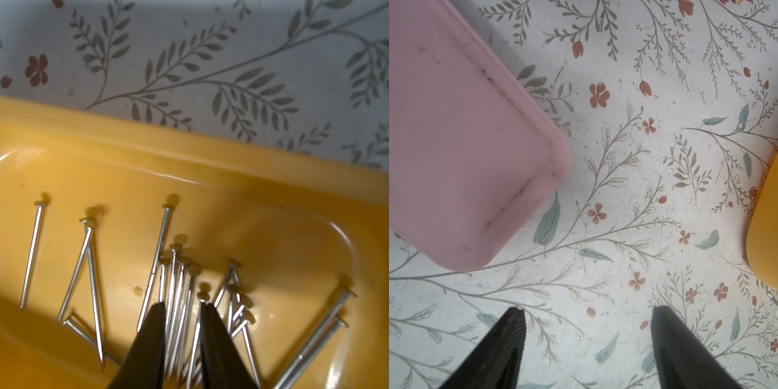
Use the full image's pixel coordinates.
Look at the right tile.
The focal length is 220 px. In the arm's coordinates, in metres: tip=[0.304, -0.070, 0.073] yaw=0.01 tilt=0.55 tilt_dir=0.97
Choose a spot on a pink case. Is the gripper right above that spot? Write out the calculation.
Pink case: at (409, 118)
Going straight down, the gripper lands at: (556, 269)
Gap right in the picture ≈ -0.073 m
Gap up in the picture ≈ 0.082 m
Picture right, in the arm's axes = (cos(yaw), sin(yaw)) = (cos(0.01), sin(0.01)) = (1.000, 0.010)
Picture up, in the arm's axes = (-sin(yaw), cos(yaw)) = (-0.010, 1.000)
Move = gap right × picture right + gap up × picture up = -0.073 × (1.000, 0.010) + 0.082 × (-0.010, 1.000) = (-0.074, 0.081) m
New position = tip + move = (0.304, -0.070) + (-0.074, 0.081) = (0.230, 0.011) m
Distance to move = √((-0.074)² + 0.081²) = 0.110 m
Lined up (within 0.02 m)? 0.110 ≥ 0.02, so no
